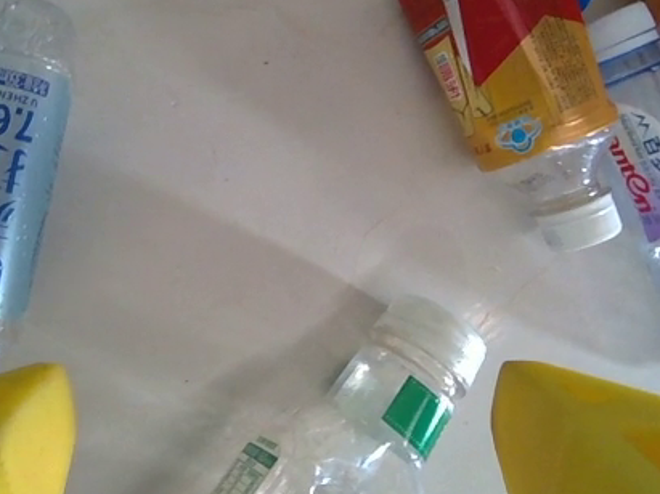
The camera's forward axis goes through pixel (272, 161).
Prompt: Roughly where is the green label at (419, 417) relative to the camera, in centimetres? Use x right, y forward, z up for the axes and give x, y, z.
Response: [5.0, 21.3, -8.7]

